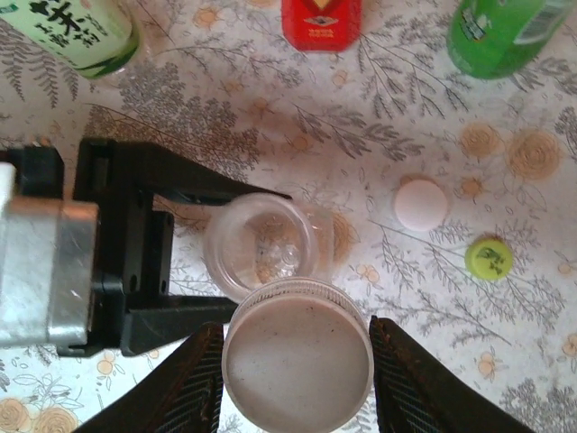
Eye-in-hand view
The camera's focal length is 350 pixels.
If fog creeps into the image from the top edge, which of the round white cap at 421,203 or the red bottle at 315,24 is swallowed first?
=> The red bottle.
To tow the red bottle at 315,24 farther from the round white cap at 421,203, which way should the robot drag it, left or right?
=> Left.
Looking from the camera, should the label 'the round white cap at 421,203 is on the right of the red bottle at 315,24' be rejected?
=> No.
